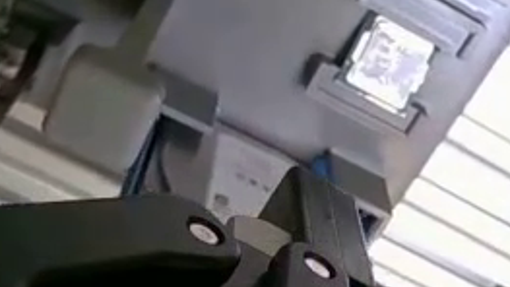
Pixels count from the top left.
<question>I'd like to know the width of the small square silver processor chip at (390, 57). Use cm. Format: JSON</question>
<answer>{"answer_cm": 3.6}</answer>
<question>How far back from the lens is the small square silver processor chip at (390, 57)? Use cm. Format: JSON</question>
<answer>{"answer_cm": 34.6}</answer>
